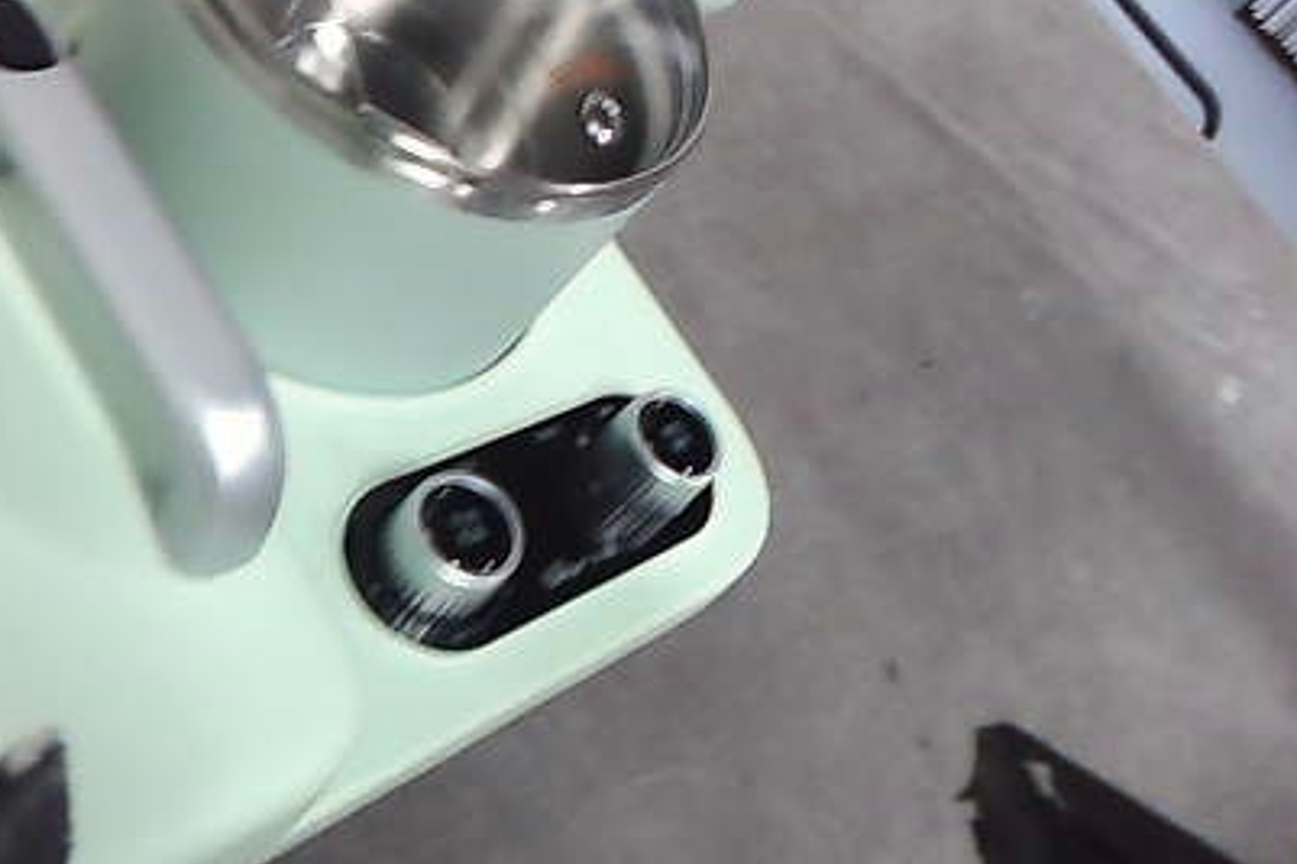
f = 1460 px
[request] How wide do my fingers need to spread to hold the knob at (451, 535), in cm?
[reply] 3.5 centimeters
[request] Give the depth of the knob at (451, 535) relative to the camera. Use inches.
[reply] 14.4 inches
